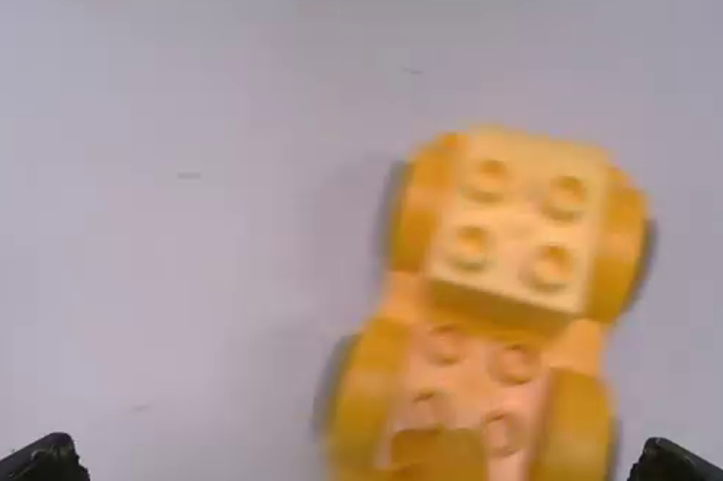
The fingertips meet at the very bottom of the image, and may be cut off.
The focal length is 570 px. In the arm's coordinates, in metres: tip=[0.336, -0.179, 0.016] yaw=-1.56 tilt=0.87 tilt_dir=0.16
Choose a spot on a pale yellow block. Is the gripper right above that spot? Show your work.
Pale yellow block: at (521, 220)
Spot straight below the gripper: (376, 474)
Gap right in the picture: about 0.034 m
Gap up in the picture: about 0.051 m
Picture right, in the arm's axes = (cos(yaw), sin(yaw)) = (cos(-1.56), sin(-1.56)) = (0.011, -1.000)
Picture up, in the arm's axes = (-sin(yaw), cos(yaw)) = (1.000, 0.011)
Move = gap right * picture right + gap up * picture up = 0.034 * (0.011, -1.000) + 0.051 * (1.000, 0.011) = (0.051, -0.033) m
New position = tip + move = (0.336, -0.179) + (0.051, -0.033) = (0.387, -0.212) m
Distance to move = sqrt(0.051^2 + (-0.033)^2) = 0.061 m
Lined up (within 0.02 m)? 0.061 >= 0.02, so no
